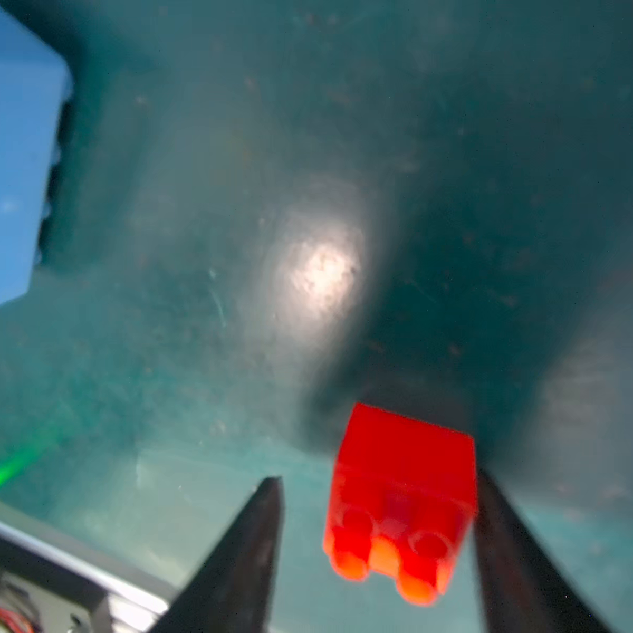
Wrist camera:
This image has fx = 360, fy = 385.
Q1. Quick check: width of the small red lego at (401, 515)?
A: 3 cm
B: 7 cm
A1. A: 3 cm

Q2. what depth is the small red lego at (401, 515) at
A: 5 cm
B: 4 cm
C: 8 cm
D: 3 cm
A2. C: 8 cm

